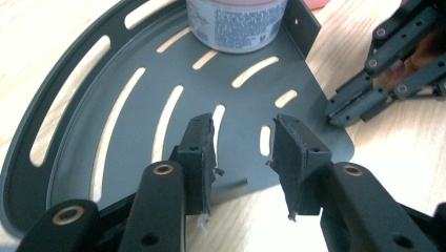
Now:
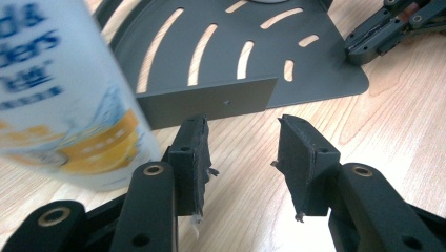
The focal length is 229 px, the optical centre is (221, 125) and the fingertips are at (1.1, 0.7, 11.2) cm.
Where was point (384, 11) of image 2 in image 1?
[366, 76]
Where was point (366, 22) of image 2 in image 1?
[347, 86]
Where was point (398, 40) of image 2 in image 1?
[382, 107]
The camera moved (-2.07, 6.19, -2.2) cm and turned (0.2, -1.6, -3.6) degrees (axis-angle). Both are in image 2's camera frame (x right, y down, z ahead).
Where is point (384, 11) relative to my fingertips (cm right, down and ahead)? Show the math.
Match in image 1: (366, 76)
Lens distortion: small
Corrected for the turn = (366, 76) rotated by (-0.2, 1.6, 3.6) degrees = (378, 85)
Shift in y = 85 − 11 = 74 px
Pixels from centre = 85 − 125 = -40 px
Depth = (focal length × move down − pixels from centre × move ahead) ÷ shift = (229 × 6.19 − (-40) × (-2.2)) ÷ 74 = (1417.51 − 88) ÷ 74 = 1329.51 ÷ 74 = 18.0 cm
Right of the camera ≈ 13.0 cm
Down from the camera ≈ -9.2 cm
Offset = (right, down, depth) − fingertips = (13.0, -9.2, 18.0) − (1.1, 0.7, 11.2) = (11.9, -9.9, 6.8) cm
If I closed now, would that point be between the fingertips? no
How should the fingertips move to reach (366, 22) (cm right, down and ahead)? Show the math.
Match in image 1: (347, 86)
Lens distortion: small
Corrected for the turn = (347, 86) rotated by (-0.2, 1.6, 3.6) degrees = (358, 95)
Shift in y = 95 − 22 = 73 px
Pixels from centre = 95 − 125 = -30 px
Depth = (focal length × move down − pixels from centre × move ahead) ÷ shift = (229 × 6.19 − (-30) × (-2.2)) ÷ 73 = (1417.51 − 66) ÷ 73 = 1351.51 ÷ 73 = 18.5 cm
Right of the camera ≈ 11.9 cm
Down from the camera ≈ -8.5 cm
Offset = (right, down, depth) − fingertips = (11.9, -8.5, 18.5) − (1.1, 0.7, 11.2) = (10.8, -9.2, 7.3) cm
If I closed now, would that point be between the fingertips? no
